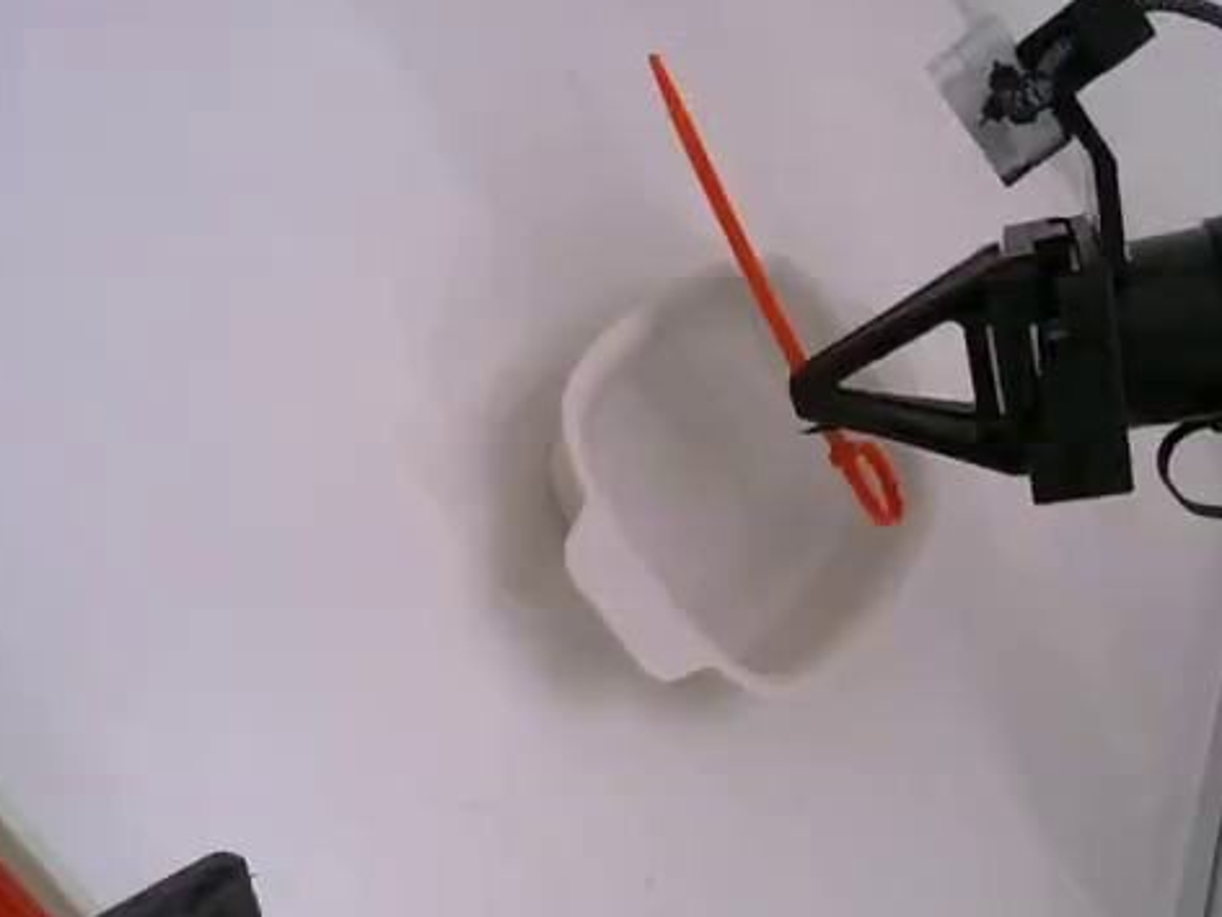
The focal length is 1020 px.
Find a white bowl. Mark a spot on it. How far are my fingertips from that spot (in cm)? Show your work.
Where the fingertips would meet: at (754, 902), depth ≈ 9.5 cm
White bowl: at (731, 558), depth ≈ 40.4 cm
Ahead = object depth - fingertip depth = 40.4 - 9.5 = 30.9 cm
Right of the fingertips ≈ -0.8 cm
Down from the fingertips ≈ -2.5 cm
Distance = √(ahead² + right² + down²) = √(30.9² + (-0.8)² + (-2.5)²) = 31.0 cm
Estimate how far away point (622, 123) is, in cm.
46.3
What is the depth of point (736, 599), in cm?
39.9
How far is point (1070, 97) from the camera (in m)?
0.265
